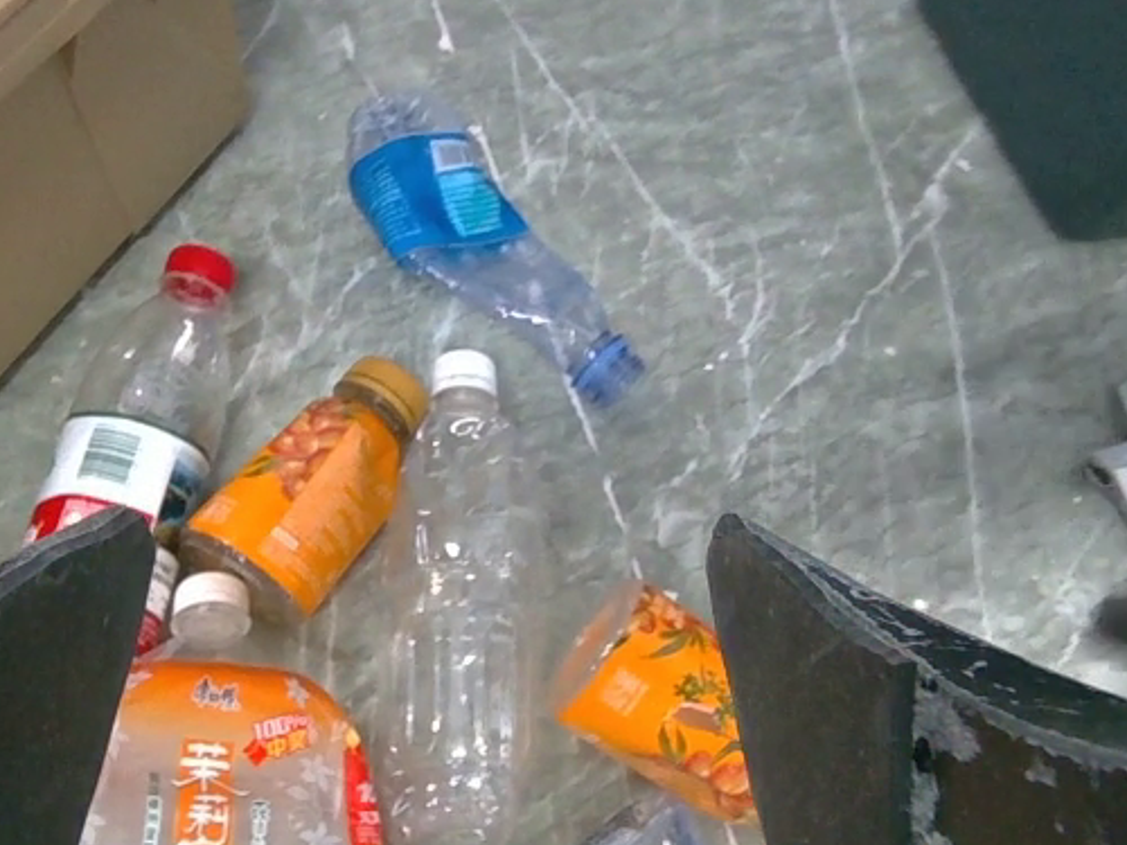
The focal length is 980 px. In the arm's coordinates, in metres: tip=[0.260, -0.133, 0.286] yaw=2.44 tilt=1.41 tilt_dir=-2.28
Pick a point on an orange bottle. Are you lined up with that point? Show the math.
Orange bottle: pixel (291, 517)
Spot straight below the gripper: (427, 776)
Offset right in the picture ~ -0.055 m
Offset up in the picture ~ 0.095 m
Picture right, in the arm's axes = (cos(yaw), sin(yaw)) = (cos(2.44), sin(2.44)) = (-0.764, 0.645)
Picture up, in the arm's axes = (-sin(yaw), cos(yaw)) = (-0.645, -0.764)
Move = offset right * picture right + offset up * picture up = -0.055 * (-0.764, 0.645) + 0.095 * (-0.645, -0.764) = (-0.019, -0.108) m
New position = tip + move = (0.260, -0.133) + (-0.019, -0.108) = (0.241, -0.241) m
Distance to move = sqrt((-0.019)**2 + (-0.108)**2) = 0.110 m
Lined up (within 0.02 m)? 0.110 >= 0.02, so no
